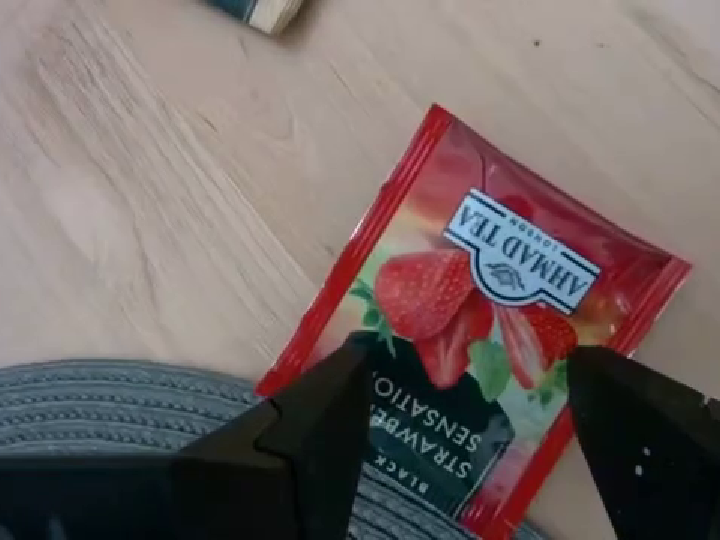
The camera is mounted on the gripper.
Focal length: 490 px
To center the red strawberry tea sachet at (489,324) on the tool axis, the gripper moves 0.1 inches to the right and 0.5 inches up.
